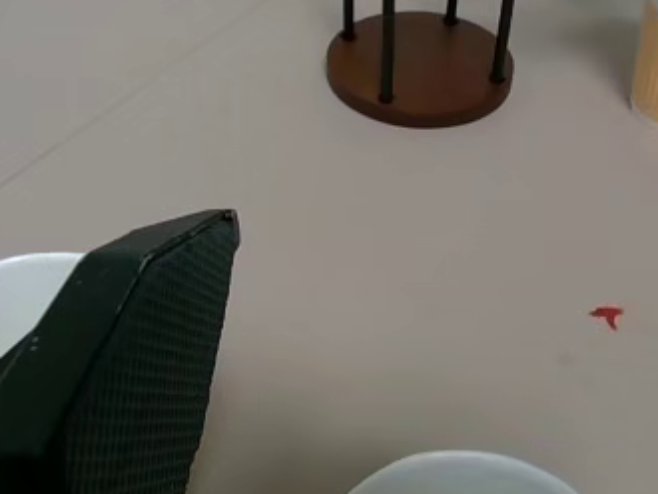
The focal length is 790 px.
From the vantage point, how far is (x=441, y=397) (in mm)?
285

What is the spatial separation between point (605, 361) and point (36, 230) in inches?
9.46

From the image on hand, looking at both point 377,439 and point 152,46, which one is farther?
point 152,46

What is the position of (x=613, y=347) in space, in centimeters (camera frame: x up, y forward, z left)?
(-3.9, 29.5, -10.8)

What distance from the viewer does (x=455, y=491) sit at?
0.621 ft

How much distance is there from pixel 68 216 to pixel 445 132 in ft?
0.588

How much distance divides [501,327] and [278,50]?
220 millimetres

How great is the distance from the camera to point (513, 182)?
0.362 meters

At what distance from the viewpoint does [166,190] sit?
1.199ft

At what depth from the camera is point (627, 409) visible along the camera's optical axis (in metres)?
0.277

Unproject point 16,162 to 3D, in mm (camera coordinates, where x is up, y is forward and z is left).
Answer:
(40, 382, 145)

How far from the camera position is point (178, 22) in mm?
464

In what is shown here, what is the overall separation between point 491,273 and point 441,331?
1.45 inches

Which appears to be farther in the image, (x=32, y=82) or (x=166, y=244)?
(x=32, y=82)

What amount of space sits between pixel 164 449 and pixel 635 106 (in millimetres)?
367

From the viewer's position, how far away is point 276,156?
37.9cm

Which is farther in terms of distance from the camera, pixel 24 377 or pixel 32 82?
pixel 32 82

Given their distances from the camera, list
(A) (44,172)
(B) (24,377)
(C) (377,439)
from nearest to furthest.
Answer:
(B) (24,377)
(C) (377,439)
(A) (44,172)

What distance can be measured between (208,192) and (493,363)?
5.96 inches

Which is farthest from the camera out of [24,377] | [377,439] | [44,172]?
[44,172]

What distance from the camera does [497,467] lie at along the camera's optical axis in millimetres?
183

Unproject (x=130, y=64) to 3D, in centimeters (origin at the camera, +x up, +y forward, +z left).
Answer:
(10.0, 43.5, 10.7)

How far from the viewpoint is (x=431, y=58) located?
41.9cm
